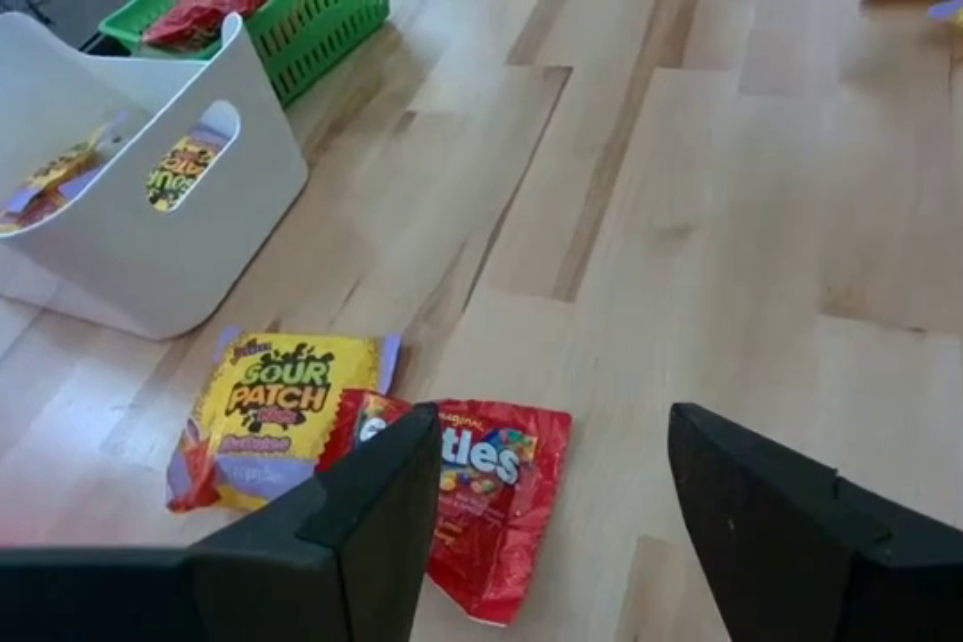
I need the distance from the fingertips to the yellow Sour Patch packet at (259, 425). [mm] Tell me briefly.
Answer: Estimated at 140 millimetres.
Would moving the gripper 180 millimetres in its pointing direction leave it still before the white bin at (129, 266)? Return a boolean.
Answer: false
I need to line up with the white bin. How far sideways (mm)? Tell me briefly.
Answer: Approximately 158 millimetres to the left.
